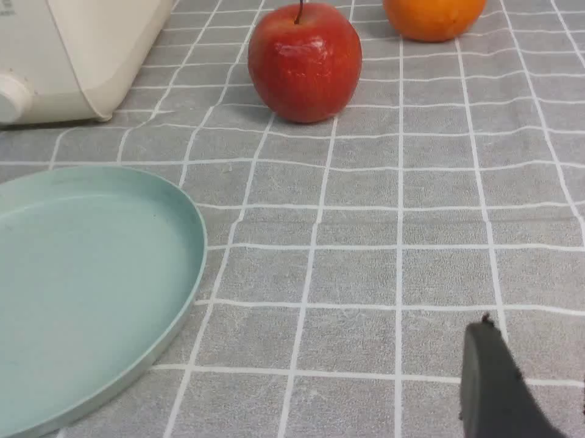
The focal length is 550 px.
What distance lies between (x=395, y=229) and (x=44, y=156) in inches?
10.13

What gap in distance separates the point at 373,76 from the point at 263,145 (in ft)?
0.419

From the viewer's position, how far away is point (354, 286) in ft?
0.938

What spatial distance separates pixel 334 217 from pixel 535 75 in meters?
0.222

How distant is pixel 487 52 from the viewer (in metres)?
0.464

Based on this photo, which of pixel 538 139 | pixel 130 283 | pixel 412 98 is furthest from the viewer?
pixel 412 98

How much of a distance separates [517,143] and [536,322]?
15.2cm

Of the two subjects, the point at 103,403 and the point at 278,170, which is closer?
the point at 103,403

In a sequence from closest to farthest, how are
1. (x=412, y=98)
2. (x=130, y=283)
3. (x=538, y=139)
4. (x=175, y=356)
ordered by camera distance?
(x=175, y=356)
(x=130, y=283)
(x=538, y=139)
(x=412, y=98)

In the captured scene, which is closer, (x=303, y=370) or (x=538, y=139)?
(x=303, y=370)

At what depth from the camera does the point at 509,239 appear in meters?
0.296

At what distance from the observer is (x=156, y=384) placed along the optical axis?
0.844ft

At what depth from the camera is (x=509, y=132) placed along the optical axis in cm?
37.4

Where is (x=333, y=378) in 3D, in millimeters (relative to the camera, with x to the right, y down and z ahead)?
(18, 72, 247)

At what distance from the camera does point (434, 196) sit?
13.12 inches

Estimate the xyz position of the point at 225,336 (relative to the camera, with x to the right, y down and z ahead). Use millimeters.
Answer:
(-33, 58, 273)

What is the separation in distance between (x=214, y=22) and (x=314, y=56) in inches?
9.74

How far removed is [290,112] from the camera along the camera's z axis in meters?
0.398

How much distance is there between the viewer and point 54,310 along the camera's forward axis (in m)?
0.298

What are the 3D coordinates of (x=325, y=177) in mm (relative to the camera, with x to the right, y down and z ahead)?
(21, -27, 360)

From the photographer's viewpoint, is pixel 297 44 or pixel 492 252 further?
pixel 297 44

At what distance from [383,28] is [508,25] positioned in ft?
0.372

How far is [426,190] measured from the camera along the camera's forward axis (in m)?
0.337
